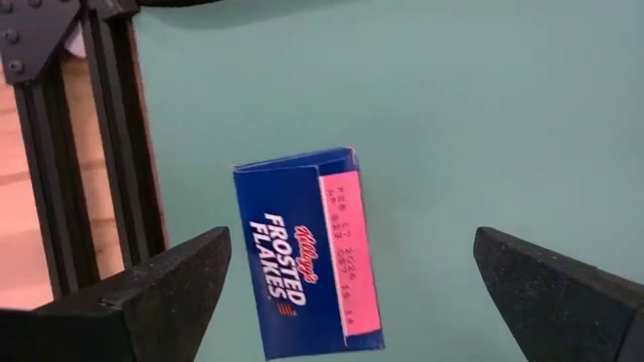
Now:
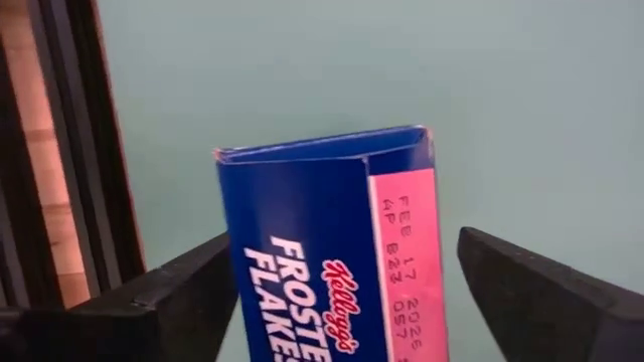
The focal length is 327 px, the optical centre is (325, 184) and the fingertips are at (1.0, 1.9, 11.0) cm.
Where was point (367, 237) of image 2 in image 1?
[320, 212]
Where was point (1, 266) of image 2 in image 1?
[58, 269]
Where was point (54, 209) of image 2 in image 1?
[101, 223]
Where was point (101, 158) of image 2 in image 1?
[139, 179]
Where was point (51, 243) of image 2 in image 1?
[96, 251]
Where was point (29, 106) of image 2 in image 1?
[84, 143]
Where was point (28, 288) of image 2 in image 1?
[78, 287]
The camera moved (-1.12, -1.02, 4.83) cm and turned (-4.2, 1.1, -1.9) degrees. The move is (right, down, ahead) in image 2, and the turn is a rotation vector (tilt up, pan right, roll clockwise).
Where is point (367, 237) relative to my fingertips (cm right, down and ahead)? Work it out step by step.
In image 1: (320, 212)
Lens distortion: small
Without the rotation = (320, 212) rotated by (4.2, -1.1, 1.9) degrees = (313, 188)
Disparity in x = 313 − 367 = -54 px
Pixels from centre = 313 − 325 = -12 px
Depth = (focal length × move right − pixels from centre × move ahead) / disparity = (327 × (-1.12) − (-12) × 4.83) / (-54) = (-366.24 − (-57.96)) / (-54) = -308.28 / (-54) = 5.7 cm
Right of the camera = (x − centre x) × depth / focal length = (367 − 325) × 5.7 / 327 = 0.7 cm
Down from the camera = (y − centre y) × depth / focal length = (237 − 184) × 5.7 / 327 = 0.9 cm
From the fingertips = (right, down, depth) − fingertips = (0.7, 0.9, 5.7) − (1.0, 1.9, 11.0) = (-0.3, -1.0, -5.3) cm
Between the fingers? no
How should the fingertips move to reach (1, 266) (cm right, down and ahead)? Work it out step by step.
In image 1: (58, 269)
Lens distortion: small
Without the rotation = (58, 269) rotated by (4.2, -1.1, 1.9) degrees = (49, 236)
Disparity in x = 49 − 1 = 48 px
Pixels from centre = 49 − 325 = -276 px
Depth = (focal length × move right − pixels from centre × move ahead) / disparity = (327 × (-1.12) − (-276) × 4.83) / 48 = (-366.24 − (-1333.08)) / 48 = 966.84 / 48 = 20.1 cm
Right of the camera ≈ -20.1 cm
Down from the camera ≈ 5.1 cm
From the fingertips = (right, down, depth) − fingertips = (-20.1, 5.1, 20.1) − (1.0, 1.9, 11.0) = (-21.1, 3.2, 9.1) cm
Between the fingers? no
